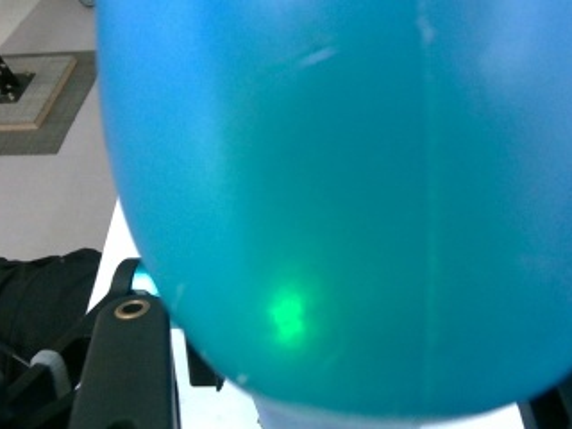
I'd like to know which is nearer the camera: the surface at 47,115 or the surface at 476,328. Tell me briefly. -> the surface at 476,328
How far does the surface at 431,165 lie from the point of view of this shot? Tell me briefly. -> Close to 4.4 cm.
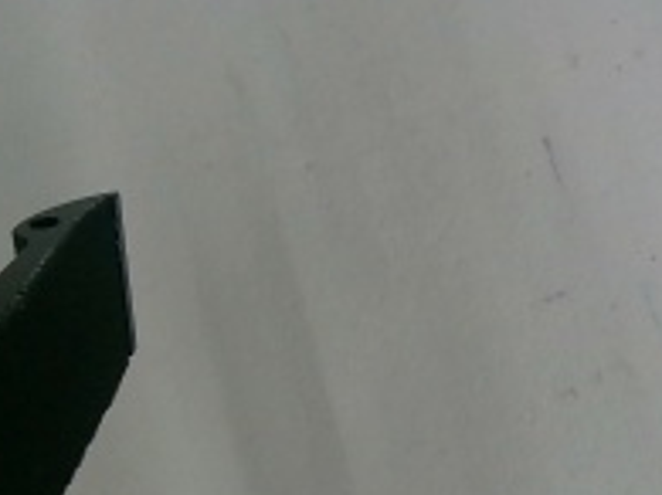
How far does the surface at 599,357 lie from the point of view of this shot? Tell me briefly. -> Close to 21.4 cm.
